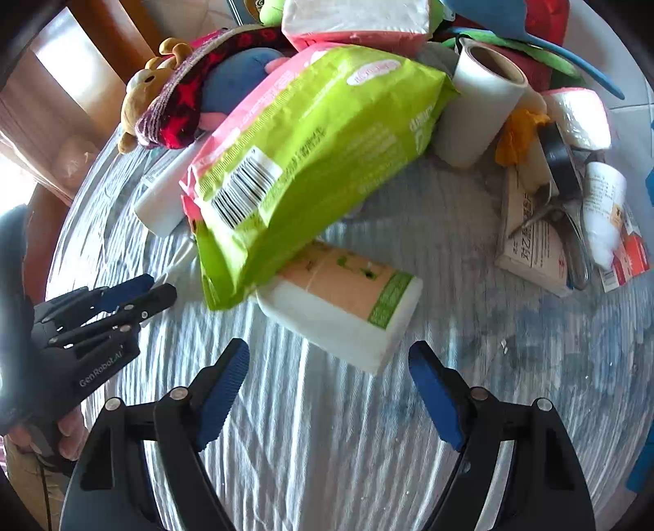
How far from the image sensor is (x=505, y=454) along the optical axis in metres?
0.104

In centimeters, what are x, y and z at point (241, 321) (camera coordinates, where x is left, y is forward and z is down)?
(5.8, 16.2, 3.1)

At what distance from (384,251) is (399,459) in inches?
5.31

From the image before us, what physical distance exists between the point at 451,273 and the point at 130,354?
0.726ft

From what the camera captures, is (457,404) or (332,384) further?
(332,384)

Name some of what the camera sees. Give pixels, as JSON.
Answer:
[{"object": "white bottle", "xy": [348, 311]}]

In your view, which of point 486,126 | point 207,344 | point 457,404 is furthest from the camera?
point 207,344

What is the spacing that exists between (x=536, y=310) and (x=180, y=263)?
10.74 inches

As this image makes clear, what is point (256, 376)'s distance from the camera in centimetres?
14.9

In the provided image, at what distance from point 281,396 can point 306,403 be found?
1.6 cm

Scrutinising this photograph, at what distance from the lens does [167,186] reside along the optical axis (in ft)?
0.585

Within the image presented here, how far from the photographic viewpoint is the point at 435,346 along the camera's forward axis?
137 millimetres

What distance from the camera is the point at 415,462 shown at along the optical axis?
0.116 m

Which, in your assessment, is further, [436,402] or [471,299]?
[471,299]

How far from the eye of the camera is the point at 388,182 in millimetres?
177

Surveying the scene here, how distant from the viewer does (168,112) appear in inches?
5.53

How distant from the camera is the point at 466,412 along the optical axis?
0.217ft

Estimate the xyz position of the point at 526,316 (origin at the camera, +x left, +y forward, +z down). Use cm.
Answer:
(-13.7, 13.0, 2.7)
